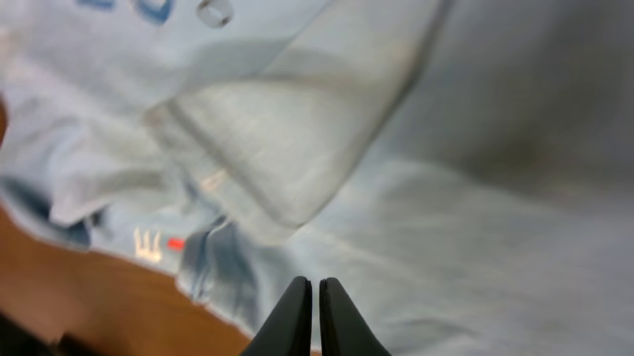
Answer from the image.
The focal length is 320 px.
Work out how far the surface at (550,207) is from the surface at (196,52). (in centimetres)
18.4 cm or so.
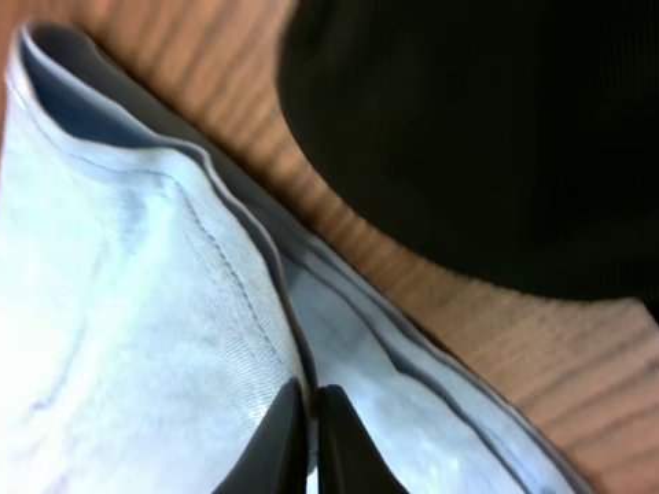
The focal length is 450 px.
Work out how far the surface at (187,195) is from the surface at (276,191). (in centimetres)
2.7 cm or so.
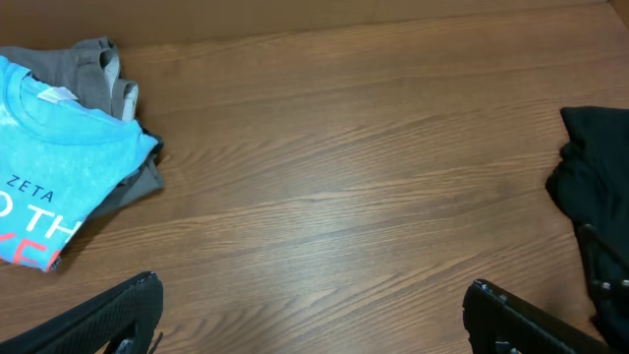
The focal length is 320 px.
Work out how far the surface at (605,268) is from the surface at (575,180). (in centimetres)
16.5 cm or so.
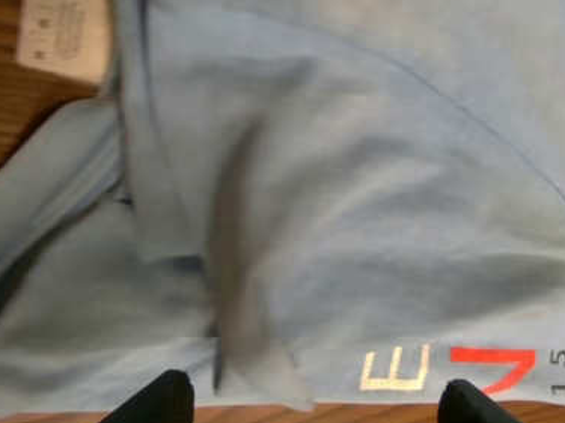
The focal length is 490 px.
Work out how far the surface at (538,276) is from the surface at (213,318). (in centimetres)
15.5 cm or so.
